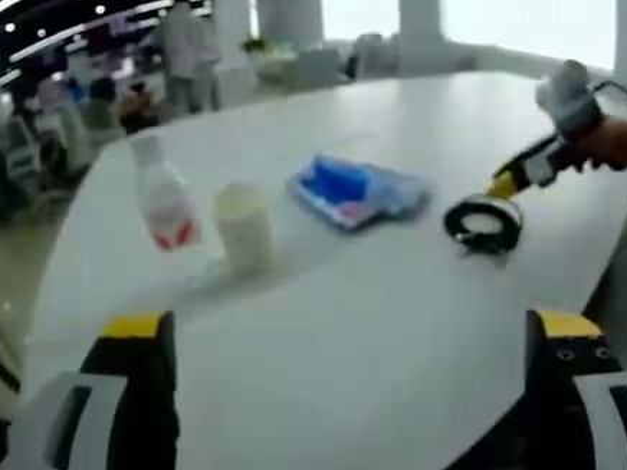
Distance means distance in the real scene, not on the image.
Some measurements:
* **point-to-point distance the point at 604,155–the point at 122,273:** 24.3 in
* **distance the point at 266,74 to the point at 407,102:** 112.9 in
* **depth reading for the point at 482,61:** 83.0 in
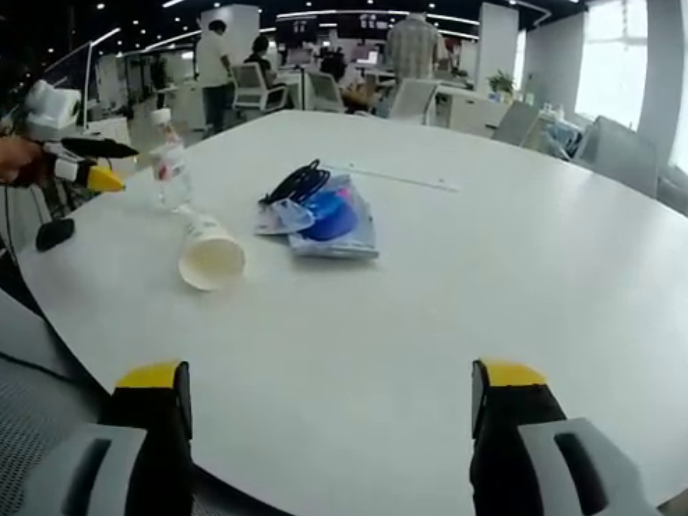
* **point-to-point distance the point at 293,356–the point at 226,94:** 145.9 in
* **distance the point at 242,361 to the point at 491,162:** 30.9 in
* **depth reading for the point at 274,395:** 8.7 in
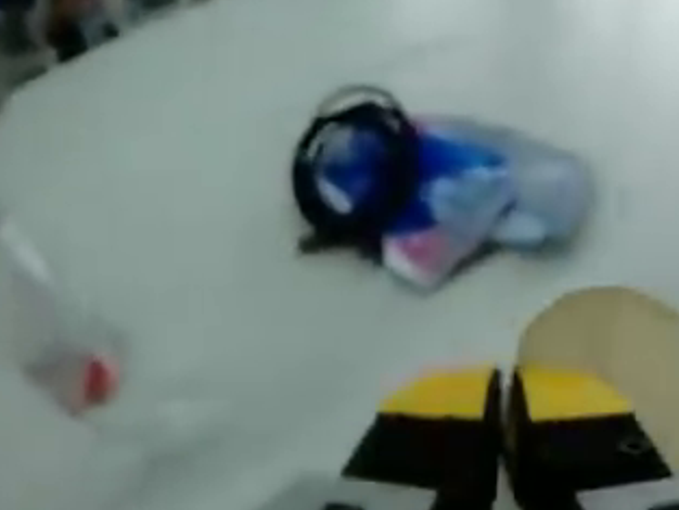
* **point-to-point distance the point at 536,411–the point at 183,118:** 19.7 in
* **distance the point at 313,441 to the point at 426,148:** 8.2 in
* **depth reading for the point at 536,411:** 3.4 in
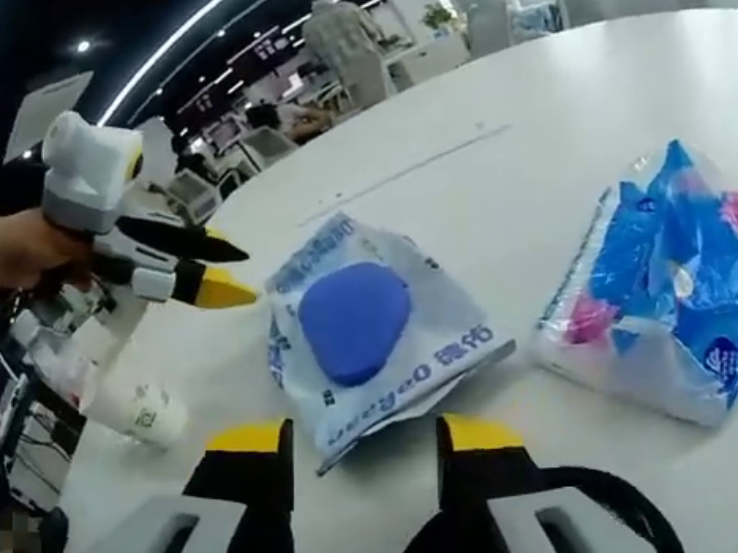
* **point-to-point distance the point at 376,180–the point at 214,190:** 105.2 in
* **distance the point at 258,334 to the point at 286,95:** 123.2 in
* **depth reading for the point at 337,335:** 8.2 in
